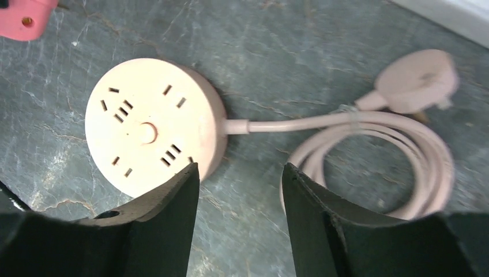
Q: If the socket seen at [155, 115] were moved to the other side of the plug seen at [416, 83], which way would it travel in the picture, left or right?
A: right
Q: If a cover slid in from the right edge of the image, would the plug be hidden after or before the socket?
A: before
